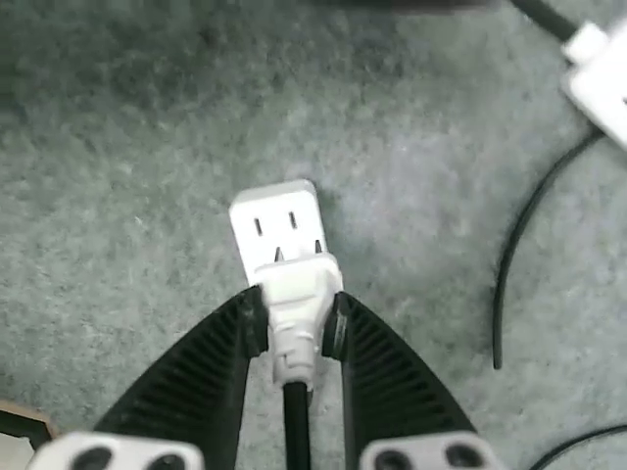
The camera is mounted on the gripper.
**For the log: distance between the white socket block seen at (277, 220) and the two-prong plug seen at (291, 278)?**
Best guess: 30 mm.

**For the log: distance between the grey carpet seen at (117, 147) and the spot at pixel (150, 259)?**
Best guess: 44 mm.

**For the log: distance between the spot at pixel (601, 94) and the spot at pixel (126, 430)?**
Best guess: 159 mm.

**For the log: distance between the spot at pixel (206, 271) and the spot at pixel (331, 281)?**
Best guess: 69 mm.

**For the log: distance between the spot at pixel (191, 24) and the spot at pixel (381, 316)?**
Best guess: 132 mm.

